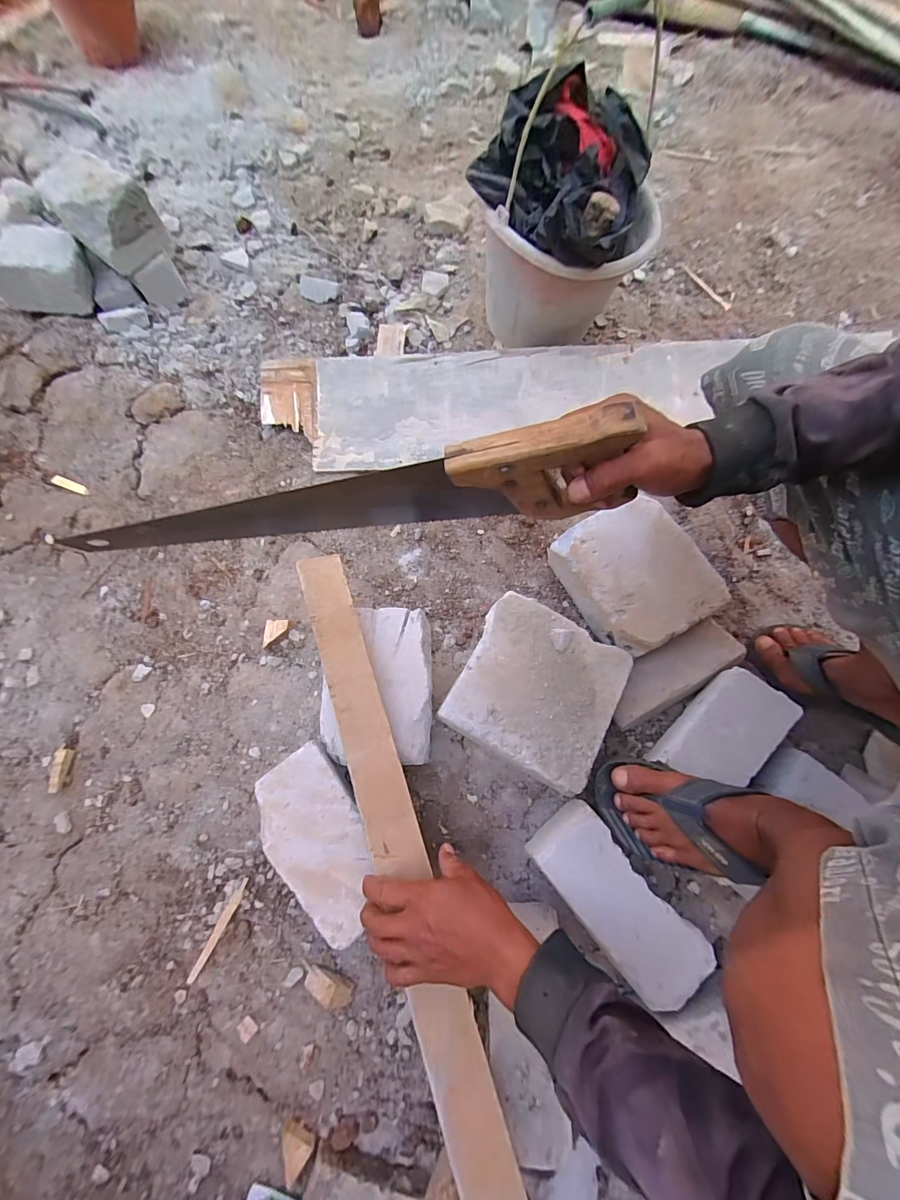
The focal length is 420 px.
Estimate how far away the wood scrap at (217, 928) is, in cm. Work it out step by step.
Edges: (245, 878), (190, 986)
Actual size ~ 14.9 cm
Apparent size = sqrt((245 - 190)**2 + (986 - 878)**2) = 121 px
Depth = focal length * actual size / apparent size = 420 * 14.9 / 121 = 51.7 cm
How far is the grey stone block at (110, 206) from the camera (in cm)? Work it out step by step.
Edges: (60, 158), (151, 260)
Actual size ~ 25.1 cm
Apparent size = sqrt((151 - 60)**2 + (260 - 158)**2) = 137 px
Depth = focal length * actual size / apparent size = 420 * 25.1 / 137 = 76.9 cm
